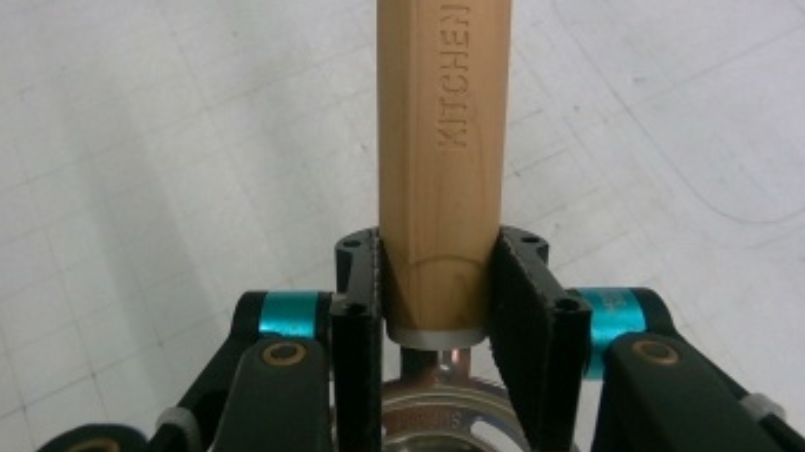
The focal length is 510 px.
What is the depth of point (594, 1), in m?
0.223
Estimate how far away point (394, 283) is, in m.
0.083
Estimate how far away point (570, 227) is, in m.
0.190
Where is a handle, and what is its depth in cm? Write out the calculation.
Pixel: (443, 8)
Opposite edges: (379, 156), (501, 161)
Size in the image = √((501 - 379)² + (161 - 156)²) = 122 px
Actual size ≈ 2.0 cm
Distance = focal length · actual size / size in the image = 510 · 2.0 / 122 = 8.4 cm
